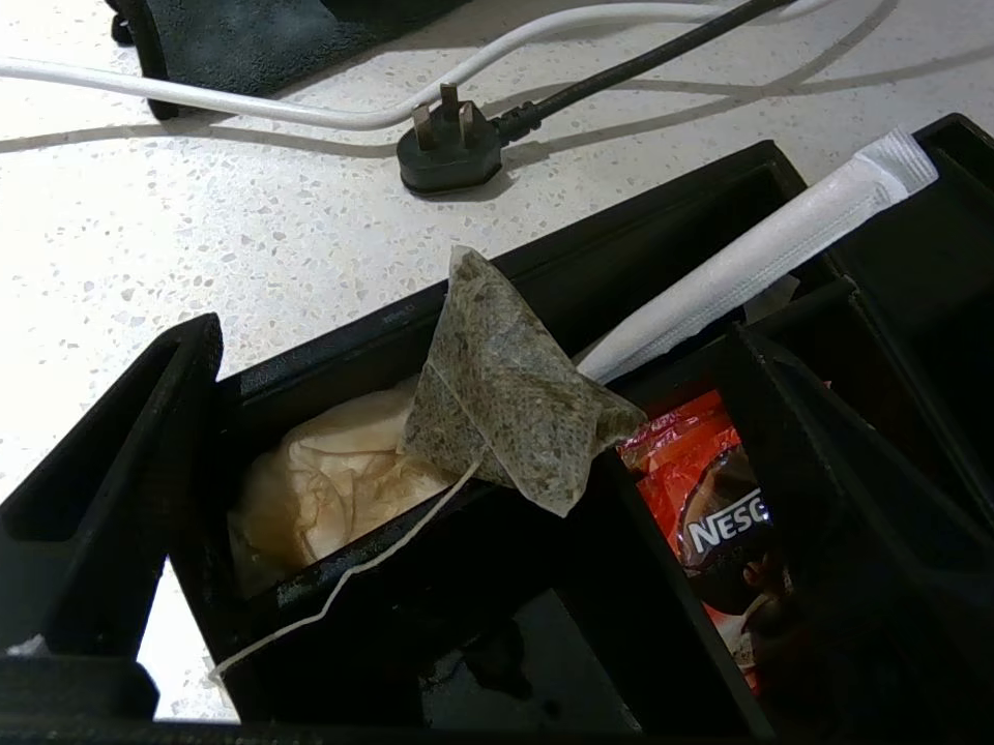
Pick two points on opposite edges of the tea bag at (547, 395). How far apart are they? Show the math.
Actual size ≈ 4.1 cm
Endpoints: (430, 348), (633, 430)
Size in the image = sqrt((633 - 430)^2 + (430 - 348)^2) = 219 px
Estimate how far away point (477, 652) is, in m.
0.181
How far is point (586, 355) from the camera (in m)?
0.176
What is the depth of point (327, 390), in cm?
13.3
